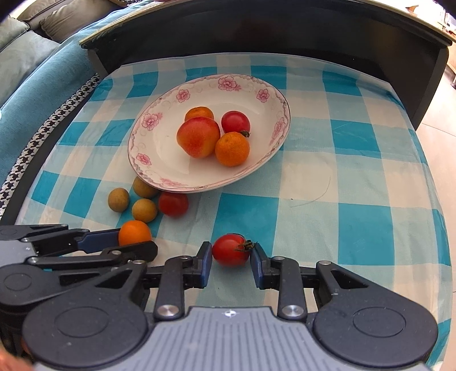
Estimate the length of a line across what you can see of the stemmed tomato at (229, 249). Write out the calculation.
Actual size: about 2.3 cm
Edge pixels: (228, 233), (232, 267)
Apparent size = sqrt((232 - 228)^2 + (267 - 233)^2) = 34 px
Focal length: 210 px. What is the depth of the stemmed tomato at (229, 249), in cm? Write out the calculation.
Depth = focal length * actual size / apparent size = 210 * 2.3 / 34 = 14.2 cm
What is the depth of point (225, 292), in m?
0.16
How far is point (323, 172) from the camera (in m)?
0.20
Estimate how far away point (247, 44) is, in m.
0.26
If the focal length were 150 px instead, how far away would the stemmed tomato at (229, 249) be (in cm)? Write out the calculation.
Depth = focal length * actual size / apparent size = 150 * 2.3 / 34 = 10.1 cm
